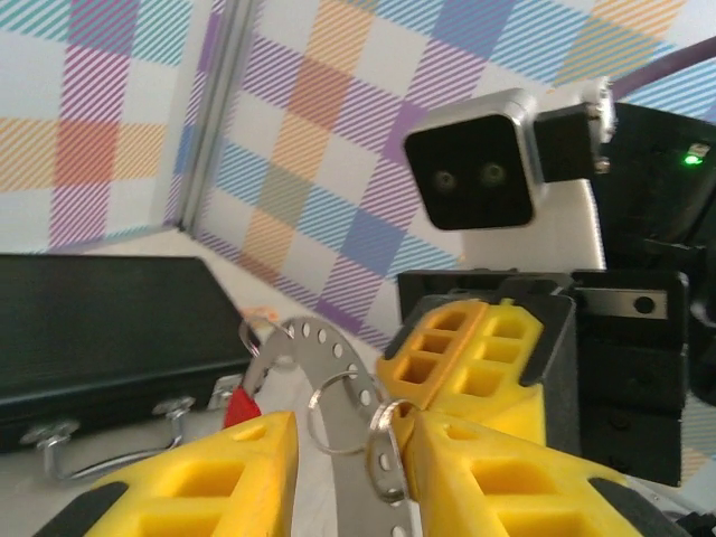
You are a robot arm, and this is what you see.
[INFO] the spot at (137,140) camera range: 25.5 in.
[INFO] the spot at (273,236) range from camera: 30.9 in.
[INFO] which farther the spot at (384,493) or the spot at (149,84): The spot at (149,84).
[INFO] the spot at (628,307) camera range: 5.7 in.
[INFO] the spot at (142,95) observed depth: 24.4 in.
[INFO] distance camera to the spot at (33,399): 12.4 in.
